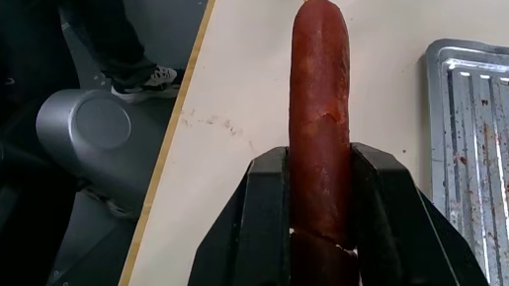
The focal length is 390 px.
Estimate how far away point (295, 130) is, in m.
0.091
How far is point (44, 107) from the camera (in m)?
0.362
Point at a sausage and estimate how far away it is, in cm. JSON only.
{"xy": [320, 56], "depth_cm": 9.6}
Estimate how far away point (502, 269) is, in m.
0.184
